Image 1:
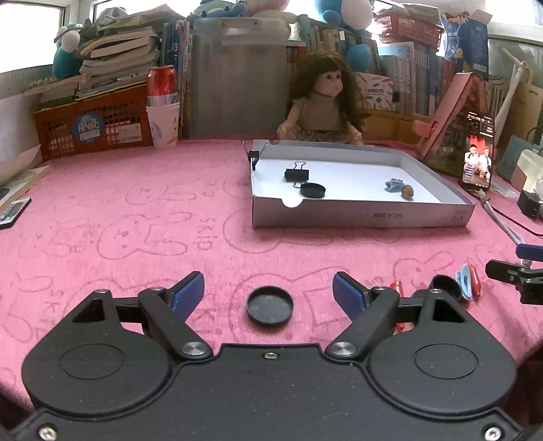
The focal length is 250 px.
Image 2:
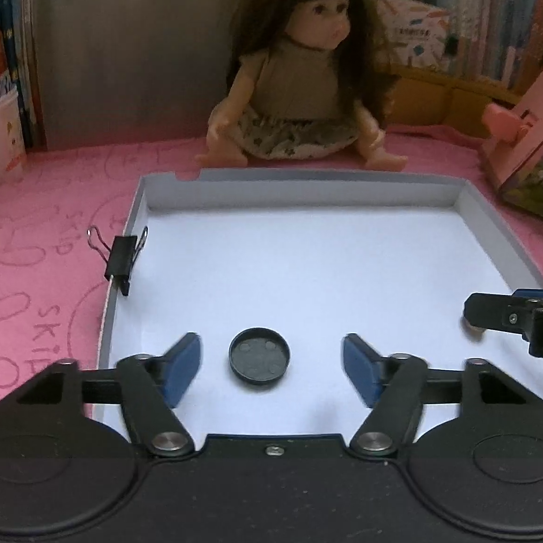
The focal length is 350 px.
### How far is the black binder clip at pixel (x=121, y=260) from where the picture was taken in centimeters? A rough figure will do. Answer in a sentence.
Looking through the camera, the black binder clip at pixel (x=121, y=260) is about 19 centimetres away.

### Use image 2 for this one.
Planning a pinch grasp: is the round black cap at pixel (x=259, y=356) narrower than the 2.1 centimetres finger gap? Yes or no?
No.

